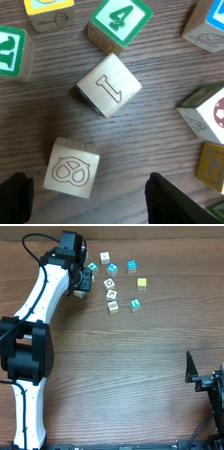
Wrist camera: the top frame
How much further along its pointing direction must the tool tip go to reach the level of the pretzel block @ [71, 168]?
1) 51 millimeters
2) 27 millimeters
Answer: 2
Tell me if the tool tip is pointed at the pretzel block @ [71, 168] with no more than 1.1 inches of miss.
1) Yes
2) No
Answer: 1
